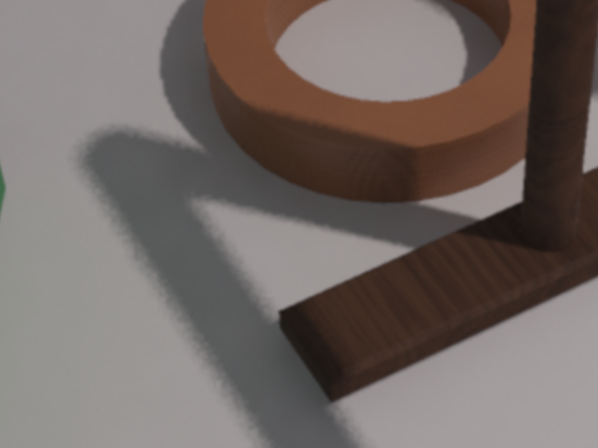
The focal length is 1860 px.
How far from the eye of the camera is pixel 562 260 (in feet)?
1.725

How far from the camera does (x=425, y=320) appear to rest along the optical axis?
1.686 feet

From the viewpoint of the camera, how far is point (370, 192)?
1.824 ft

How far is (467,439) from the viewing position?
0.502 m

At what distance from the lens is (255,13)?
0.580 metres
